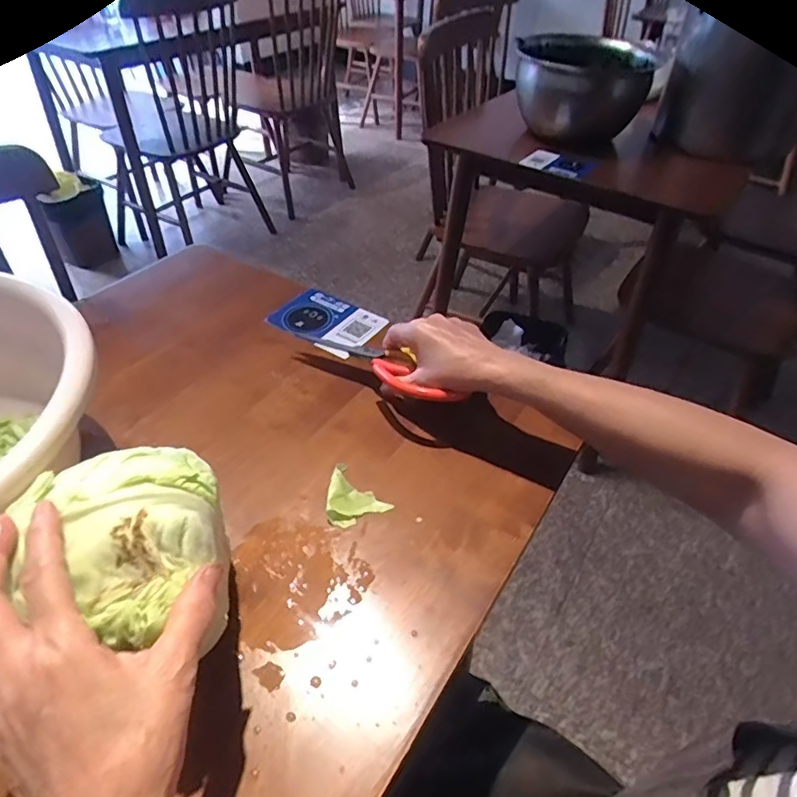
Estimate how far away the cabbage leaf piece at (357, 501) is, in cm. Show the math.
Endpoints: (334, 467), (388, 512)
Actual span ≈ 6.0 cm
Apparent span = √((388 − 334)² + (512 − 467)²) = 70 px
Focal length ≈ 540 px
Distance = focal length × actual span ÷ apparent span = 540 × 6.0 ÷ 70 = 46.3 cm
